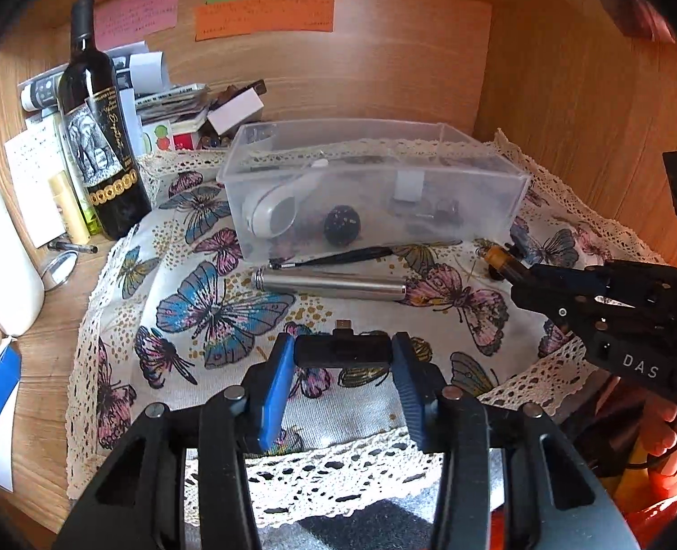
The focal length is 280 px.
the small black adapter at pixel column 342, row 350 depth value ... 12 cm
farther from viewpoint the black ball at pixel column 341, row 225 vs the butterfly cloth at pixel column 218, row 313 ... The black ball
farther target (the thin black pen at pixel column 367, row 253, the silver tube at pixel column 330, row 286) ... The thin black pen
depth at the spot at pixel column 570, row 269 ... 13 cm
